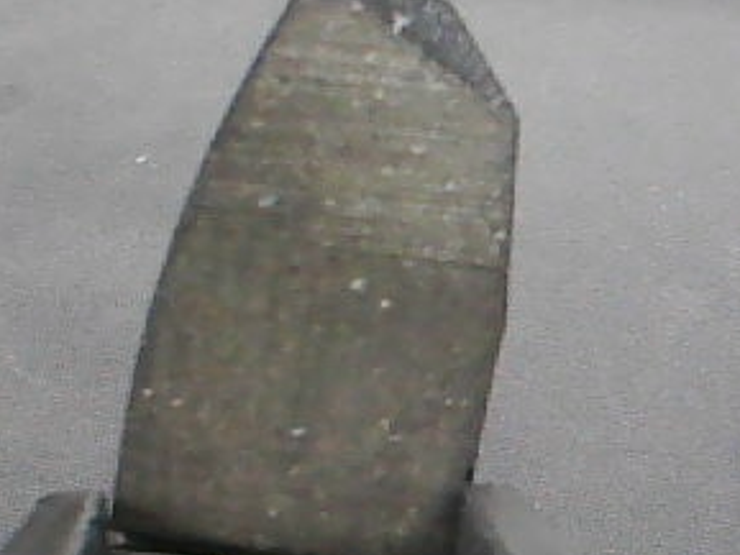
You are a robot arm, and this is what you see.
Input: For this image, is the camera closer to point (x=134, y=400) or not, when compared with point (x=85, y=392)? True or false?
Output: True.
Input: Need the closer of point (x=336, y=93) and point (x=544, y=216) to the camera. Answer in a sentence.
Output: I'd say point (x=336, y=93).
Input: Which is farther out, point (x=257, y=428) or point (x=538, y=136)? Answer in a sentence.
Output: Point (x=538, y=136) is further.
Input: camera to point (x=334, y=11) distance pls
Measure in cm. A rough figure will do. Tell me briefly.
Output: About 12 cm from the camera.
Input: Point (x=134, y=400) to point (x=336, y=93), how far, in cm? A rough figure will do. Answer in a sentence.
Output: That's roughly 4 cm.
